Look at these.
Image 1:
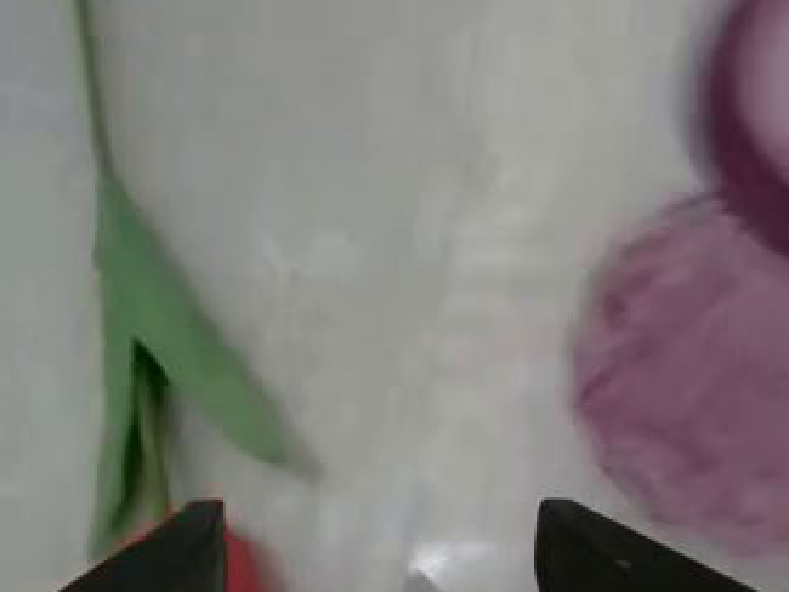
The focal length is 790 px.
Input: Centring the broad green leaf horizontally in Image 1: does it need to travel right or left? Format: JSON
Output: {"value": "right"}
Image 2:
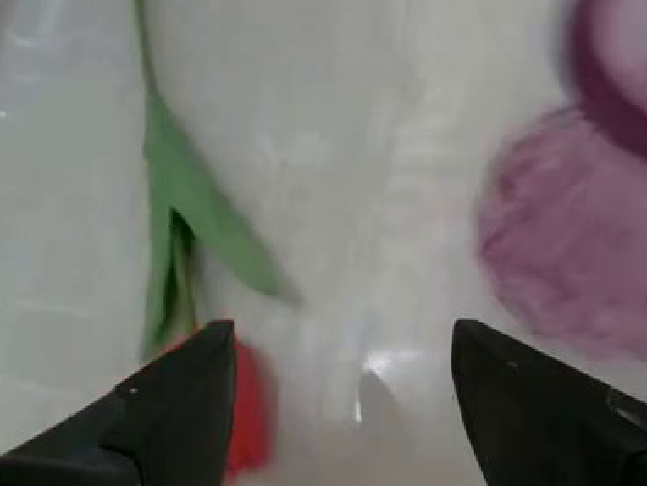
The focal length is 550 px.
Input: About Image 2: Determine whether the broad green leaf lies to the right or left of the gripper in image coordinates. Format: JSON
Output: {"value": "left"}
